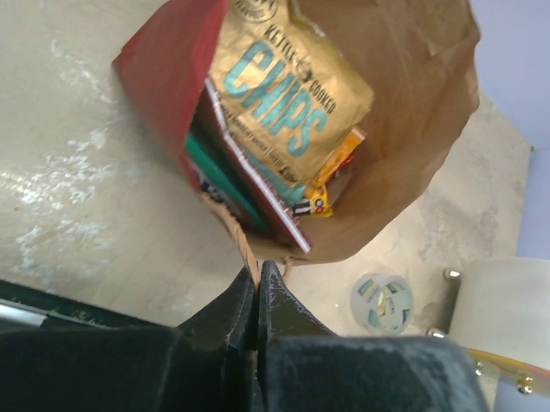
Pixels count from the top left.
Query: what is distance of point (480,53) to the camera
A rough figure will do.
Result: I'd say 73 cm.
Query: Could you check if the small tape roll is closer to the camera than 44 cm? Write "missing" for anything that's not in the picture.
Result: No.
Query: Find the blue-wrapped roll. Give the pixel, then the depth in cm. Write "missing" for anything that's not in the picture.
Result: missing
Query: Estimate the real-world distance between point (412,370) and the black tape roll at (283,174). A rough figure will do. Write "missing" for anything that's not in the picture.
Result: missing
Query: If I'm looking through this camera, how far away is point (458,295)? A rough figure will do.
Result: Somewhere near 65 cm.
